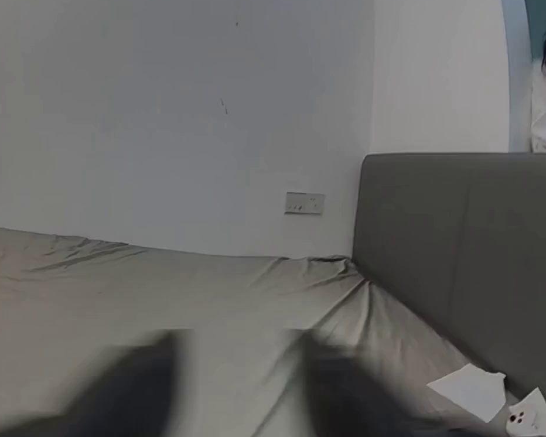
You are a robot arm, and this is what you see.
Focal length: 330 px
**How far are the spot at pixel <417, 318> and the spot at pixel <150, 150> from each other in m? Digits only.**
1.204

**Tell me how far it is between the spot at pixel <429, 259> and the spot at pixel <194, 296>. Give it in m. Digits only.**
0.709

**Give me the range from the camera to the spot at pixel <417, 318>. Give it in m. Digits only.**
0.939

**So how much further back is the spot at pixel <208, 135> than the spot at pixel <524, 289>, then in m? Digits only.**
0.816

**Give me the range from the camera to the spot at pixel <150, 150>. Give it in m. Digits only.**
1.340

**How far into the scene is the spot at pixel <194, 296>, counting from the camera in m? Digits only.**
0.980

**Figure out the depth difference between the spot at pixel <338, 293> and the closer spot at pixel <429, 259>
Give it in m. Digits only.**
0.206

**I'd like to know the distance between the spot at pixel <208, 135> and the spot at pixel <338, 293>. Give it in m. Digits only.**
0.830

